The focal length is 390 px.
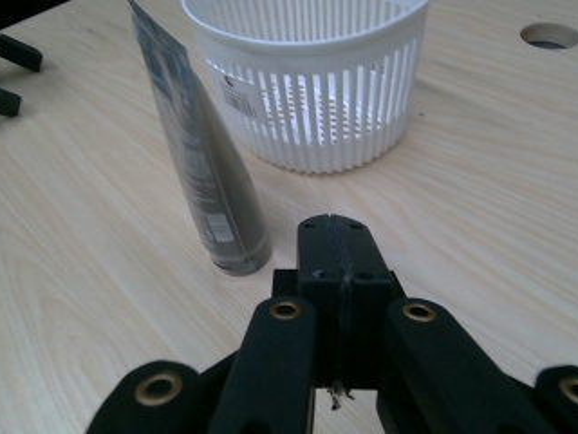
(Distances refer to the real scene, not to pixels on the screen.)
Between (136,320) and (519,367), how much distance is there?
20.0cm

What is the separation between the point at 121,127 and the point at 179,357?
224mm

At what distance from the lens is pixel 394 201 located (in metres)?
0.255

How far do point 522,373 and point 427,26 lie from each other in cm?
34.0

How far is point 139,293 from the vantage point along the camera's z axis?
0.234 m

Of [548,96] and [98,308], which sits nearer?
[98,308]

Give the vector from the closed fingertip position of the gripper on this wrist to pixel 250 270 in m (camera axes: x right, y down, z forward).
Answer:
(-0.032, 0.025, 0.116)

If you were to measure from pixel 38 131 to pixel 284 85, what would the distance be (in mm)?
265

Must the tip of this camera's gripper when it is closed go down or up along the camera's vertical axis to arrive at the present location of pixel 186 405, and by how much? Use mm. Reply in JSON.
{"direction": "down", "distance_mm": 19}

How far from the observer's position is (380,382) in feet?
0.258

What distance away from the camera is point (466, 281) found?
0.214 meters

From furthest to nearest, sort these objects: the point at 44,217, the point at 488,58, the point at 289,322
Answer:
the point at 488,58, the point at 44,217, the point at 289,322

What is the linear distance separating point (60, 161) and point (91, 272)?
0.128 m

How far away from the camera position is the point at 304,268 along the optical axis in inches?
3.28

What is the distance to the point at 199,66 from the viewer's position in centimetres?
39.4

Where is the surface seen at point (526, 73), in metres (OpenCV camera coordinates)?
(0.199, -0.120, 0.326)

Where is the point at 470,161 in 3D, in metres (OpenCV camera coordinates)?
(0.125, -0.038, 0.270)

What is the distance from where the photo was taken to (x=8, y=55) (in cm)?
41.2

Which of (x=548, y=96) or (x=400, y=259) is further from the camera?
(x=548, y=96)

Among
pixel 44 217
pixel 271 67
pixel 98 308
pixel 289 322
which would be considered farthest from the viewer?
pixel 44 217

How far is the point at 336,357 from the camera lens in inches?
3.18

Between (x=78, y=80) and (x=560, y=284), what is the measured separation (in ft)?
1.481

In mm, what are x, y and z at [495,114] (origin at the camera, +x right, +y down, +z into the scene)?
(158, -78, 297)

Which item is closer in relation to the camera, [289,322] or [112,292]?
[289,322]

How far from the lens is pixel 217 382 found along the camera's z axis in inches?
2.49

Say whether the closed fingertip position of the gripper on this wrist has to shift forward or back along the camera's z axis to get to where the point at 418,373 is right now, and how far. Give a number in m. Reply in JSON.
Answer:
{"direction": "back", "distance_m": 0.054}

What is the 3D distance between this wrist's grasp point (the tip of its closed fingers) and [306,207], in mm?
150
